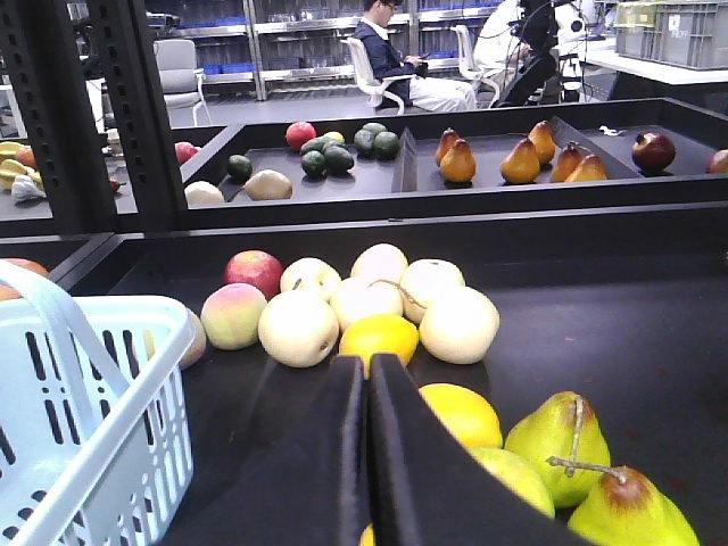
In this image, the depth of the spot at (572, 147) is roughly 1033 mm.
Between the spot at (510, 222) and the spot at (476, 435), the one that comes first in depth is the spot at (476, 435).
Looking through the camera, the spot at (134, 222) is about 920 mm away.
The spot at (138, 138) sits 794 mm from the camera.
